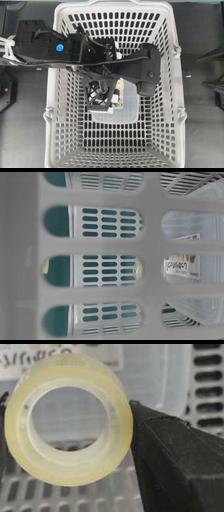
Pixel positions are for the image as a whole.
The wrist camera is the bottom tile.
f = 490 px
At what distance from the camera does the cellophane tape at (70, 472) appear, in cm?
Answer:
16.1 cm
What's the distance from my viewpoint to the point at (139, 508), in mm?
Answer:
367 mm
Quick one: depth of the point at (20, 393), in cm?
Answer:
15.3 cm
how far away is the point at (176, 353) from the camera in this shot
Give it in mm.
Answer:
342 mm
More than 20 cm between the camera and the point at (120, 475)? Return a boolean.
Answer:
true
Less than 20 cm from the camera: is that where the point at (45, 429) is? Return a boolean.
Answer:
false
